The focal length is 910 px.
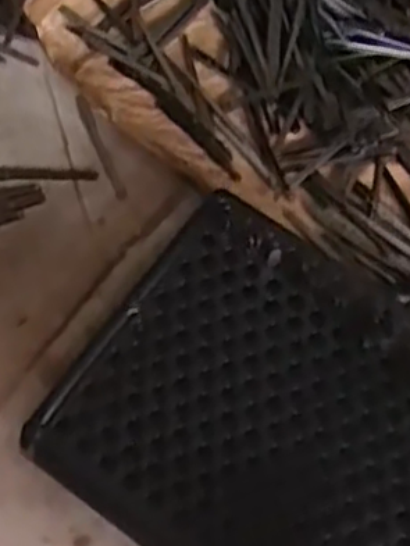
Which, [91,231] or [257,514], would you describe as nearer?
[257,514]

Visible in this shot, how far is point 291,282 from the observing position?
1.355 ft

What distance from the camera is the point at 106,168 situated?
50.2 cm

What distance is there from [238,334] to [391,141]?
0.559ft

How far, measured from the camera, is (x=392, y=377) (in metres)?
0.404

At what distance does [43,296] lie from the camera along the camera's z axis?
18.18 inches

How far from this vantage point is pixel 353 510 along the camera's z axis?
0.377 meters

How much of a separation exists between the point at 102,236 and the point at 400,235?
158 millimetres

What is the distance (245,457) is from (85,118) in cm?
22.2

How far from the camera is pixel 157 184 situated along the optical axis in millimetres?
496

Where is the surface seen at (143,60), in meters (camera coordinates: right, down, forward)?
(-0.035, -0.123, 0.516)

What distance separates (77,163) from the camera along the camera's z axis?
1.647ft

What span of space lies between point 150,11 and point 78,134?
88 millimetres

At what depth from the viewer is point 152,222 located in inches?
19.10

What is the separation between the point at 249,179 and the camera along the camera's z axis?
1.639 feet

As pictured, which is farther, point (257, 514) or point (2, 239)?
point (2, 239)

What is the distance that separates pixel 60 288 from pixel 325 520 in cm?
17.5

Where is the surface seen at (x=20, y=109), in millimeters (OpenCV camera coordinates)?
(-105, -93, 506)

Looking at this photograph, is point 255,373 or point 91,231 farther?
point 91,231

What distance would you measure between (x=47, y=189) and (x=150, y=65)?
0.095m

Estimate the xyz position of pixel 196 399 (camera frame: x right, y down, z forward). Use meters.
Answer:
(-0.004, 0.053, 0.392)
